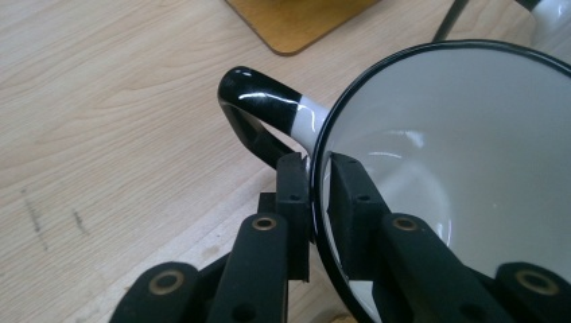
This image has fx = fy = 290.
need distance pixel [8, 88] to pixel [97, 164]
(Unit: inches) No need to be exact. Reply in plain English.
The 3D distance between pixel [8, 88] and pixel [97, 164] comes to 4 in.
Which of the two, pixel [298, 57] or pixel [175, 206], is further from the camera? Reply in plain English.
Of pixel [298, 57] and pixel [175, 206], the camera is farther from pixel [298, 57].
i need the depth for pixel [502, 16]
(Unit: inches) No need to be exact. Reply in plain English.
Pixel [502, 16] has a depth from the camera of 8 in.
